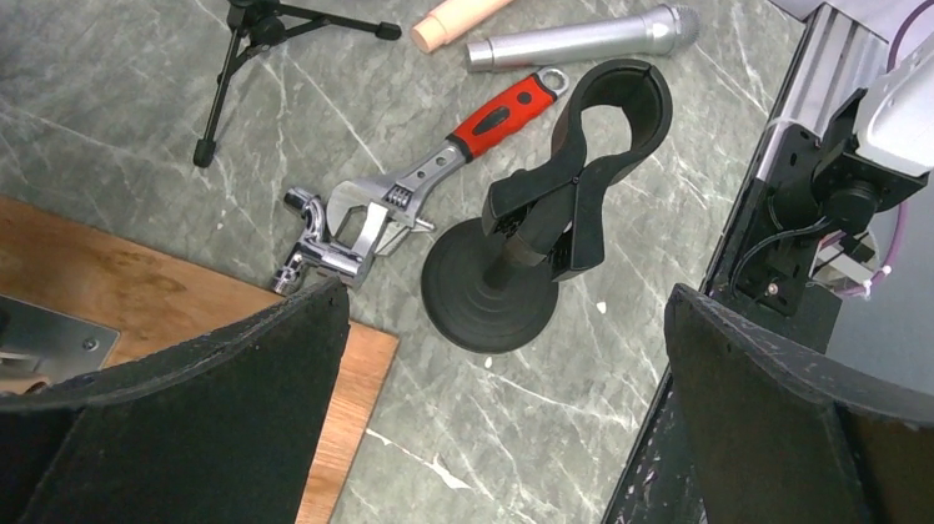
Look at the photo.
<question>Suppose the picture were reflected as in a mirror. Where would the gripper sit relative to the silver microphone, left or right?
A) right
B) left</question>
<answer>A)</answer>
<question>Which edge of the image, left or right, is the gripper closer to than the silver microphone is?
A) right
B) left</question>
<answer>B)</answer>
